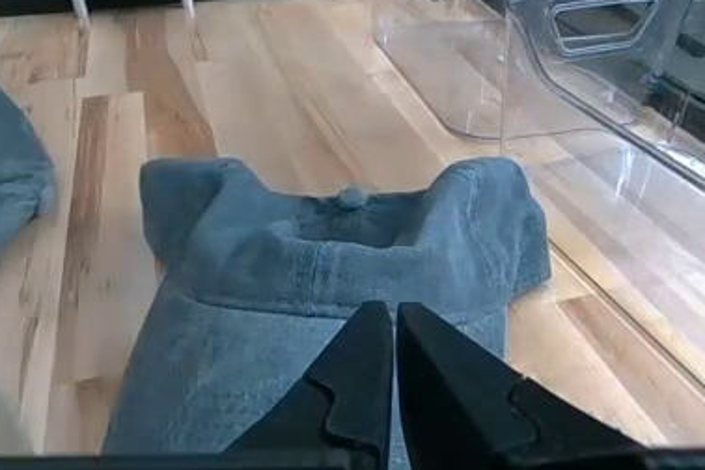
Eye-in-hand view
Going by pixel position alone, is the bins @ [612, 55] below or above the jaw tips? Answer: above
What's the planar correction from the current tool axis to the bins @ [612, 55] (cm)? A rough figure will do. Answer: right by 16; up by 2
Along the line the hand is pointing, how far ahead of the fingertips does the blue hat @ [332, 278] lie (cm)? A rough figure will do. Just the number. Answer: 10
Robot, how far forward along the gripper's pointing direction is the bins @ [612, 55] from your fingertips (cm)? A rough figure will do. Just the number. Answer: 30
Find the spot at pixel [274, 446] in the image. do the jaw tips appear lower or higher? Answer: higher
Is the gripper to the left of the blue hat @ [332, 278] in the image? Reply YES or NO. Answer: NO
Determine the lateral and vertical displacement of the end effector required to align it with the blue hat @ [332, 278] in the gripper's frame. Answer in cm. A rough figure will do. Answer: left by 1; down by 4
